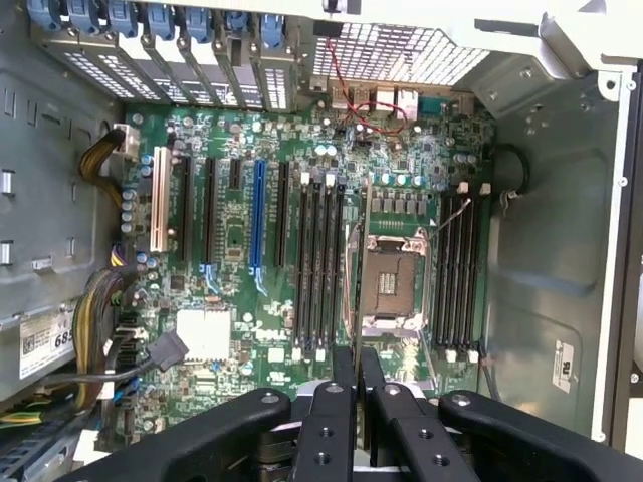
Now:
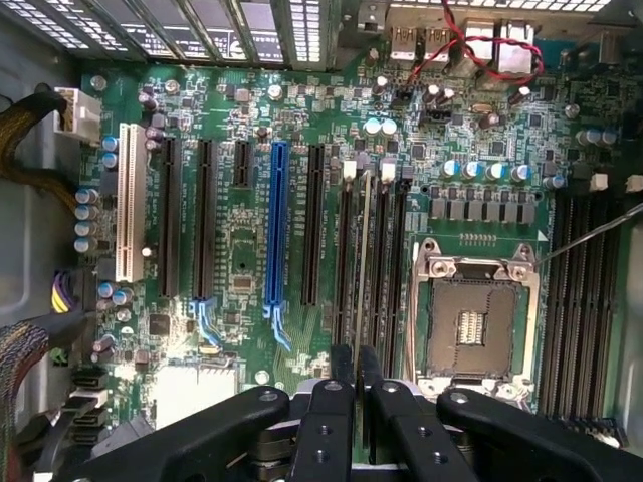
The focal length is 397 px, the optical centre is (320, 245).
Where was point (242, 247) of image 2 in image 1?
[234, 229]
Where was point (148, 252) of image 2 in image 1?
[172, 232]
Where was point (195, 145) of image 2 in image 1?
[203, 161]
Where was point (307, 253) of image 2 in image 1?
[278, 233]
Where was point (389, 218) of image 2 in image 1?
[332, 210]
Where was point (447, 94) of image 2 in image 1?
[368, 131]
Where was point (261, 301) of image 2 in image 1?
[247, 265]
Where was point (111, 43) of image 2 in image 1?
[148, 94]
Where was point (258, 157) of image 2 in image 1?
[245, 169]
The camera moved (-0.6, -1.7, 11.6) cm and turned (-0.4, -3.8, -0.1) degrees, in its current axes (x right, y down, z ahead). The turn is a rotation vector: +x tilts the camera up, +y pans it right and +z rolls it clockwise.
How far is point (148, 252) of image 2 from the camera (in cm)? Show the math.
Same point in image 1: (172, 232)
Lens distortion: small
Corrected for the turn = (172, 232) rotated by (0.4, 3.8, 0.1) degrees = (201, 229)
Disparity in x = 201 - 148 = 53 px
Pixels from centre = 201 - 320 = -119 px
Depth = (focal length · move right - pixels from centre · move ahead) / disparity = (397 · (-0.6) - (-119) · 11.6) / 53 = (-238.2 - (-1380.4)) / 53 = 1142.2 / 53 = 21.6 cm
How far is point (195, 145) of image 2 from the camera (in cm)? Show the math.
Same point in image 1: (203, 161)
Lens distortion: small
Corrected for the turn = (203, 161) rotated by (0.4, 3.8, 0.1) degrees = (231, 159)
Disparity in x = 231 - 195 = 36 px
Pixels from centre = 231 - 320 = -89 px
Depth = (focal length · move right - pixels from centre · move ahead) / disparity = (397 · (-0.6) - (-89) · 11.6) / 36 = (-238.2 - (-1032.4)) / 36 = 794.2 / 36 = 22.1 cm
